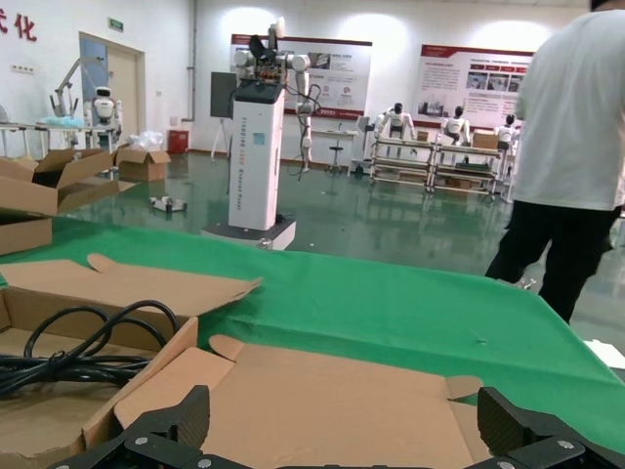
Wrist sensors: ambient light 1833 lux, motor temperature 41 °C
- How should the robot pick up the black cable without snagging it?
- Grip the coiled loops together and lift slowly.
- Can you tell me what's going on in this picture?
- A gripper is over open cardboard boxes on a green-covered table, one holding black cable, while a person in a white top and several robots stand in the large room behind.
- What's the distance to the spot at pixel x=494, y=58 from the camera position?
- 6.12 metres.
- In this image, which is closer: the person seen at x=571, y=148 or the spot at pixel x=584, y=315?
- The person seen at x=571, y=148.
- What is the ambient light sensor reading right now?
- 1833 lux
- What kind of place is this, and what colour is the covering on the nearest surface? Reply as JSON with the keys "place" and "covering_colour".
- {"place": "robotics lab or workshop", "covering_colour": "green"}
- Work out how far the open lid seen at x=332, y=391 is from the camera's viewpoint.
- 0.39 metres.
